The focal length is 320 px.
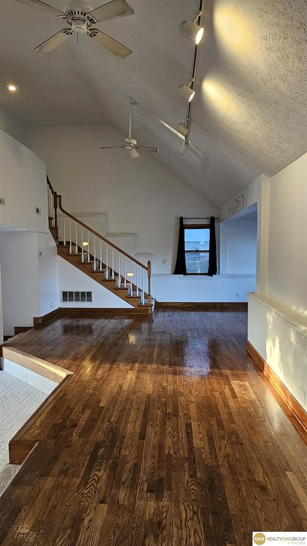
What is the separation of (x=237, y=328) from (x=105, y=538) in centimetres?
500

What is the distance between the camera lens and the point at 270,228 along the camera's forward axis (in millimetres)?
4355

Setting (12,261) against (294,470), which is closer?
(294,470)

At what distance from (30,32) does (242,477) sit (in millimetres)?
6394

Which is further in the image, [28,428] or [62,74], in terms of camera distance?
[62,74]

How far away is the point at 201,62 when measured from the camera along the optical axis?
9.84 feet

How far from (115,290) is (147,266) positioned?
3.19 feet

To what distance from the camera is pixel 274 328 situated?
363cm

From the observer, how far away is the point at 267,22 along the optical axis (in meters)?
1.99

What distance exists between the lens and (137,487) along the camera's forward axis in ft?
6.66

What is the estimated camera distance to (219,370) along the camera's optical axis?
158 inches

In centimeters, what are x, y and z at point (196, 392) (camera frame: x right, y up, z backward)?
(45, -127, -340)

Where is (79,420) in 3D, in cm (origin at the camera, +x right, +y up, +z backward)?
(-65, -131, -284)

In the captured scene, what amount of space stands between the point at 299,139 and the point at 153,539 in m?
3.20

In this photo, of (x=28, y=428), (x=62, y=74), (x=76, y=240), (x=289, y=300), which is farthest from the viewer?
(x=76, y=240)

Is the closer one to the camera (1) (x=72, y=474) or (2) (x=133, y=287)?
(1) (x=72, y=474)

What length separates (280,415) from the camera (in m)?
2.95

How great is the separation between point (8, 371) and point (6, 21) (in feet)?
17.5

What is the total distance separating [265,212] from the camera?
4484 mm

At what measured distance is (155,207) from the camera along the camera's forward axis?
29.2ft

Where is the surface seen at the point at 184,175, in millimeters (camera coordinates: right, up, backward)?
(767, 2415, -7957)

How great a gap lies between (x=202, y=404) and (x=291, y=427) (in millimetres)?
806

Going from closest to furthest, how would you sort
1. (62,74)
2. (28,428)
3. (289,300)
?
(28,428), (289,300), (62,74)
